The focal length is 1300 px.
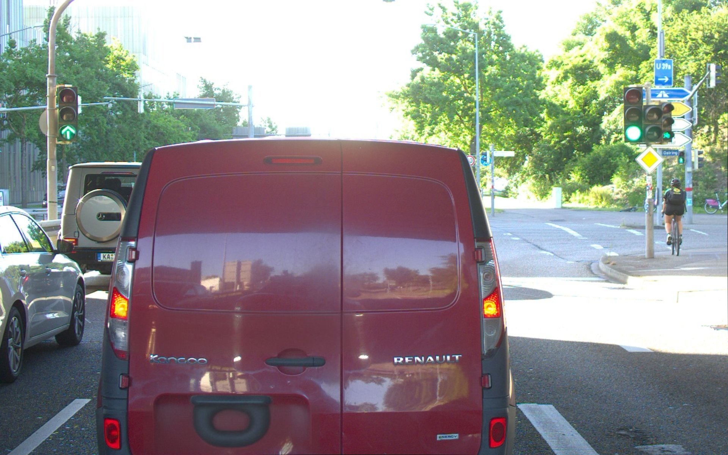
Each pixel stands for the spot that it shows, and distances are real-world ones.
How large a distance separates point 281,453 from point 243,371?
349 millimetres

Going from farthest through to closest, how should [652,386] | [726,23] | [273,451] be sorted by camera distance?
[726,23]
[652,386]
[273,451]

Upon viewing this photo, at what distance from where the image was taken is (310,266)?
508 cm

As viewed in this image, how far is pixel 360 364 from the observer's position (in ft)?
16.7

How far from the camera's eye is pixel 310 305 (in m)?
5.11

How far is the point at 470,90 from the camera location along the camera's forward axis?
240 ft

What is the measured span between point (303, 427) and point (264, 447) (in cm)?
18

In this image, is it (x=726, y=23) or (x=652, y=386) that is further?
(x=726, y=23)

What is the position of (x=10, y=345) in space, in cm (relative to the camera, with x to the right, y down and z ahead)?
(-271, 94, 1002)

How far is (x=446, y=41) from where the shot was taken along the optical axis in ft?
238

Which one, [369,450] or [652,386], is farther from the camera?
[652,386]

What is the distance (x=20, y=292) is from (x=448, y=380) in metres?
5.93

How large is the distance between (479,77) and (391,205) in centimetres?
6643

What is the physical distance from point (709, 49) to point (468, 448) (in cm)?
6718

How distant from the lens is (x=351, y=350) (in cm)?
508

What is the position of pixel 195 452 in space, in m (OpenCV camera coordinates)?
(-0.65, 0.89, 5.09)

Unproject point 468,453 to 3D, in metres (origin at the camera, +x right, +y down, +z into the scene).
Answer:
(0.42, 0.91, 5.17)

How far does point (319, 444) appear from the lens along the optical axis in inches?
200

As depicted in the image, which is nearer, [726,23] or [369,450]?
[369,450]

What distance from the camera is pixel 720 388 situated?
10.4m

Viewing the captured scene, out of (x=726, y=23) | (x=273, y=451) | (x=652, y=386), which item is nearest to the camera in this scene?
(x=273, y=451)

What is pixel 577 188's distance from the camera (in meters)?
76.8

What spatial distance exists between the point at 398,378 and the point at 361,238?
572 millimetres
